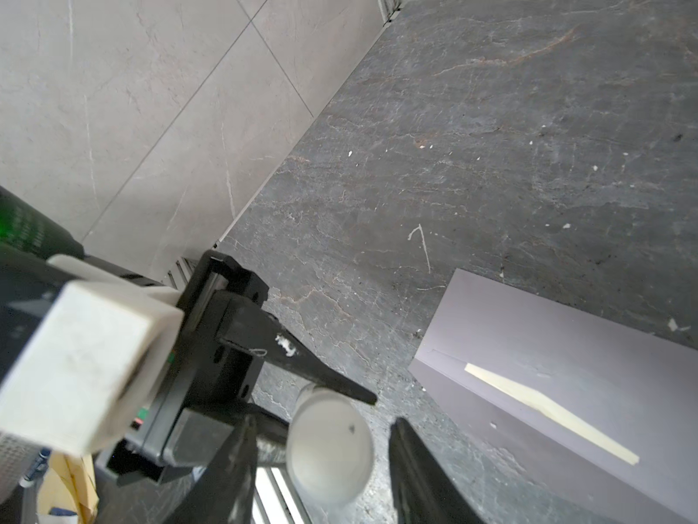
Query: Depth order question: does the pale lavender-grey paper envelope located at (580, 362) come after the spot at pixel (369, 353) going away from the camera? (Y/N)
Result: N
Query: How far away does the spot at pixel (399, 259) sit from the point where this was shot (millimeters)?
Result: 401mm
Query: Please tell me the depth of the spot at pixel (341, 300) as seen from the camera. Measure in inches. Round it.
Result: 16in
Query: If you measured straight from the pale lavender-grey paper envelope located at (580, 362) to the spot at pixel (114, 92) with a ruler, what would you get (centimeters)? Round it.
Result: 71cm
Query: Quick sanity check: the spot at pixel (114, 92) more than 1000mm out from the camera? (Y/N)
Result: N
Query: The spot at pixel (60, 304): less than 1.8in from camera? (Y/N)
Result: N
